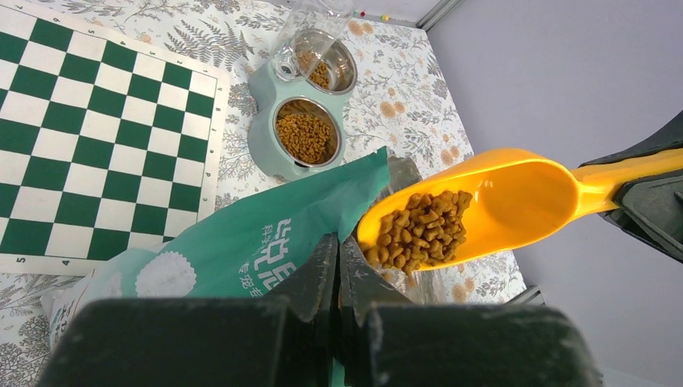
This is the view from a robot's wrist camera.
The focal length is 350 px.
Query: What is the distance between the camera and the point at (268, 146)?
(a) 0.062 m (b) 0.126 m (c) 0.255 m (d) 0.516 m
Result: (d)
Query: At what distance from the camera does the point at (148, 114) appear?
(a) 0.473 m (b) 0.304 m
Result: (a)
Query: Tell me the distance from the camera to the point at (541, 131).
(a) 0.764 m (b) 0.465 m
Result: (a)
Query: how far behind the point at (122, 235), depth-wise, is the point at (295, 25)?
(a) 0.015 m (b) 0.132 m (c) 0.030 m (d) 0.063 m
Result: (d)
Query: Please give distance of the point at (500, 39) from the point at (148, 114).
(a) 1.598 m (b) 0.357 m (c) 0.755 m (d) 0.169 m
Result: (c)
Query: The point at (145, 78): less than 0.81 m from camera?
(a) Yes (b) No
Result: (a)
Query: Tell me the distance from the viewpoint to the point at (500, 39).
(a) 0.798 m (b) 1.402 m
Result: (a)
